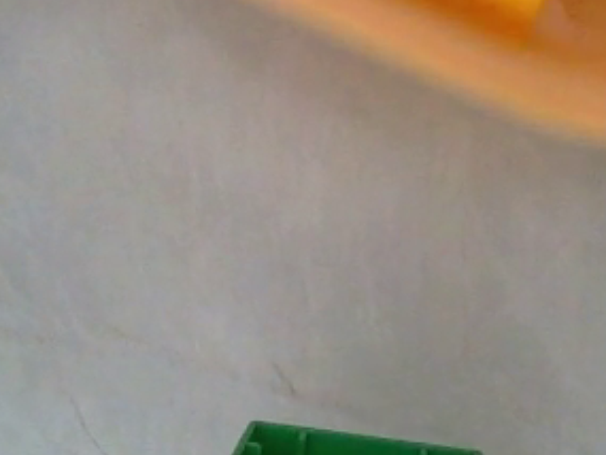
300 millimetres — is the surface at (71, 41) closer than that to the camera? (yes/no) Yes
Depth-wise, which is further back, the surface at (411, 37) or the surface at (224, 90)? The surface at (224, 90)
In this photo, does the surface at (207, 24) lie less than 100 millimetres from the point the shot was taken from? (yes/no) No
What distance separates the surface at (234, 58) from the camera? ~166 millimetres
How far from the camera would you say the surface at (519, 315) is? ~158 millimetres
